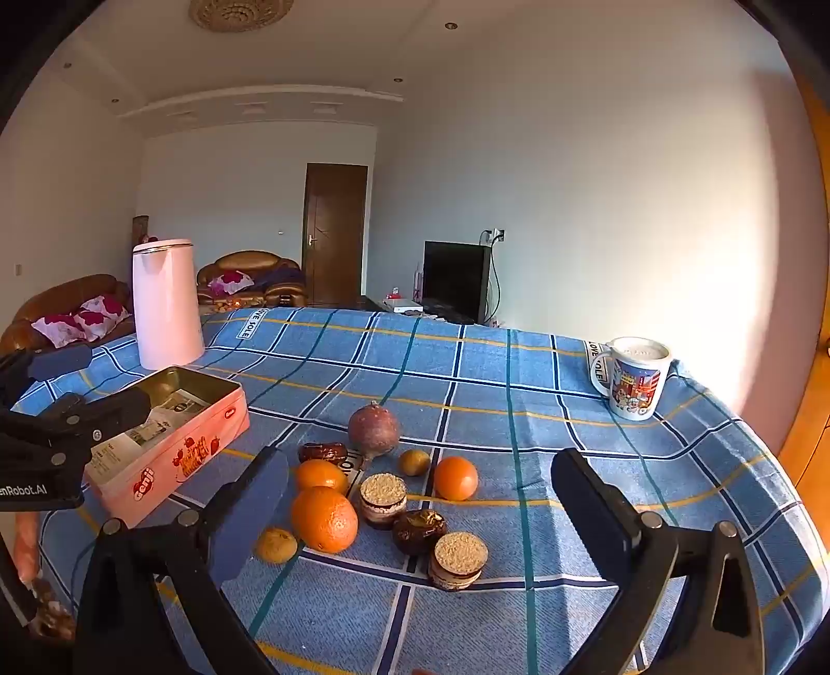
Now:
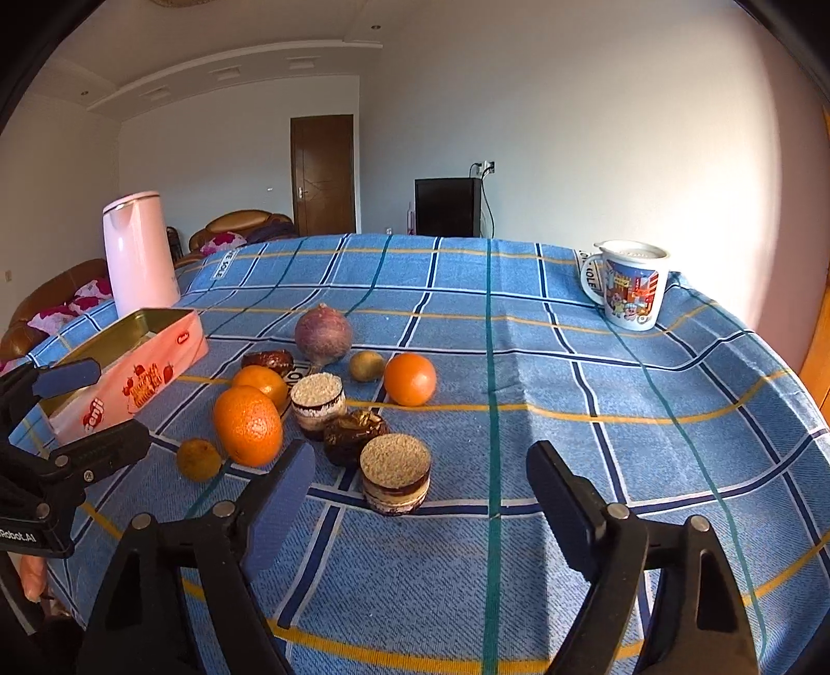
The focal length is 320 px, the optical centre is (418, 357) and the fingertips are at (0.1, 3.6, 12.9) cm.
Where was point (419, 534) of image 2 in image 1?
[475, 604]
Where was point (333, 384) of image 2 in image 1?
[398, 485]
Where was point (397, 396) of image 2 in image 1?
[446, 494]
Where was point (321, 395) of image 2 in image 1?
[389, 495]
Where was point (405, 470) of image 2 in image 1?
[470, 560]
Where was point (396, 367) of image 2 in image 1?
[445, 470]
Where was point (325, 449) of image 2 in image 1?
[394, 540]
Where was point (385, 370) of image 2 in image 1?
[432, 468]
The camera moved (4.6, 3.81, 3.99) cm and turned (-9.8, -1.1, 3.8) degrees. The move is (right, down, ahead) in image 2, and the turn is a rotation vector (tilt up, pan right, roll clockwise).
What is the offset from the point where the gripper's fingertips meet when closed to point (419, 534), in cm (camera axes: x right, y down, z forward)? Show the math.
In image 1: (475, 604)
Lens distortion: too large to triangulate
Depth: about 13.0 cm
Right of the camera: about 0.0 cm
Down from the camera: about 8.0 cm
From the fingertips = (right, down, depth) - fingertips = (0.0, 8.0, 13.0) - (0.1, 3.6, 12.9) = (-0.1, 4.4, 0.1) cm
Between the fingers? no
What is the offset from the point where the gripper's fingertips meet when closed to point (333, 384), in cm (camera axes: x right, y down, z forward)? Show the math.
In image 1: (398, 485)
Lens distortion: small
Corrected for the turn = (398, 485) rotated by (9.8, 1.1, -3.8) degrees = (411, 426)
Shift in x = 411 - 333 = 78 px
Pixels from centre = 411 - 418 = -7 px
Depth = (focal length * move right - pixels from centre * move ahead) / shift = (320 * 4.6 - (-7) * 3.99) / 78 = (1472 - (-27.93)) / 78 = 1499.93 / 78 = 19.2 cm
Right of the camera: about -5.3 cm
Down from the camera: about 1.6 cm
From the fingertips = (right, down, depth) - fingertips = (-5.3, 1.6, 19.2) - (0.1, 3.6, 12.9) = (-5.4, -2.0, 6.3) cm
Between the fingers? no
